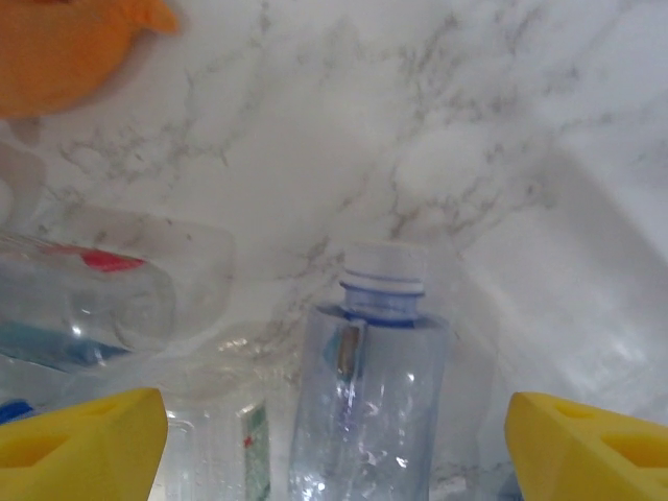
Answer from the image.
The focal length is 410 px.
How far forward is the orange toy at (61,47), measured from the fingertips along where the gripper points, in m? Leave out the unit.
0.155
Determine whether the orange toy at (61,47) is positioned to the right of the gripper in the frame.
no
